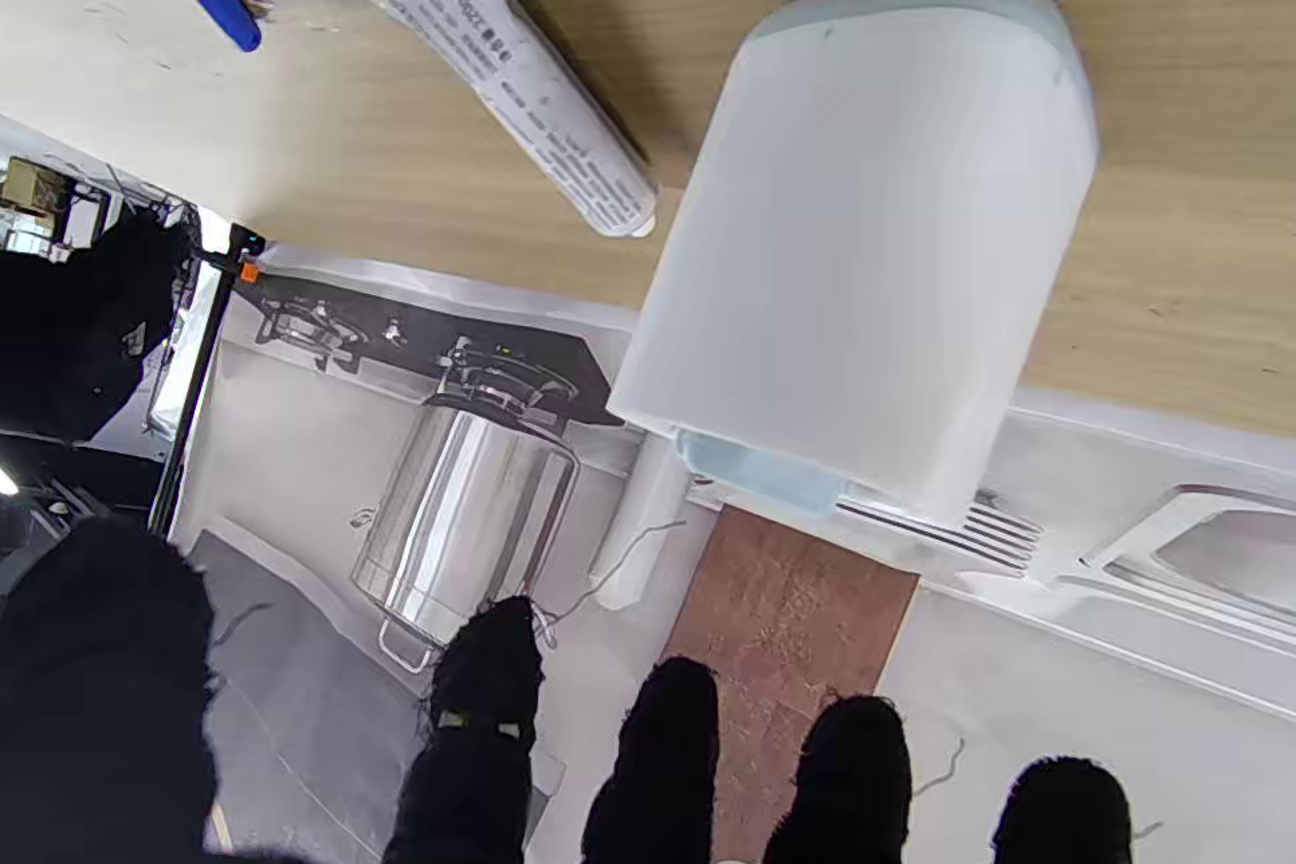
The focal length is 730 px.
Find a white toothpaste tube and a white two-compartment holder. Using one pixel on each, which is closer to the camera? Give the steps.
White toothpaste tube: at (533, 93), depth ≈ 23.7 cm
White two-compartment holder: at (868, 254), depth ≈ 16.0 cm
Depths: 16.0 < 23.7
Answer: white two-compartment holder
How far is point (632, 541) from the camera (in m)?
0.643
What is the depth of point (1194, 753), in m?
0.442
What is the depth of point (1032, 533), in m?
0.478
